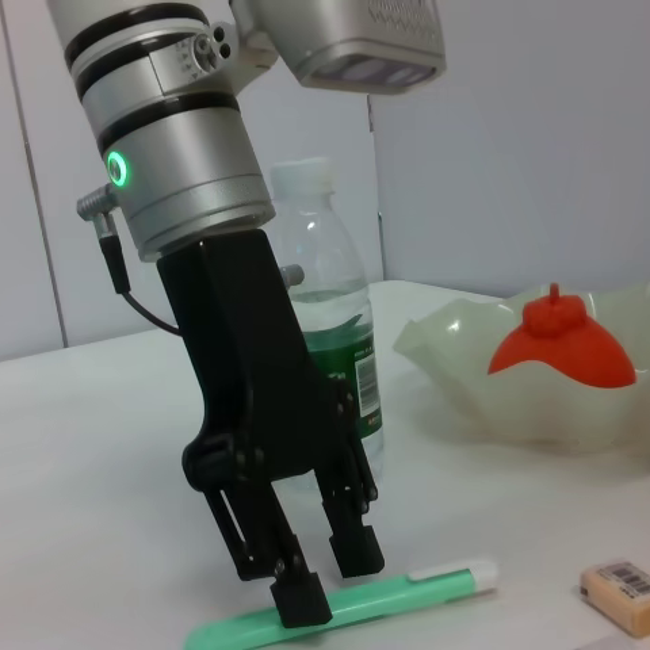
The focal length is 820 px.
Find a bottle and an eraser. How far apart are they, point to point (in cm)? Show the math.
Bottle: pixel (313, 247), depth ≈ 42.4 cm
Eraser: pixel (619, 589), depth ≈ 30.6 cm
Gap across the image ≈ 17.8 cm
Depth gap = 42.4 − 30.6 = 11.8 cm
Straight-line distance = √(gap across the image² + depth gap²) = √(17.8² + 11.8²) = 21.4 cm
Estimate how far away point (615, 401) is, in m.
0.414
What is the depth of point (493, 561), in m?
0.357
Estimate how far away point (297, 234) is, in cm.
42.6
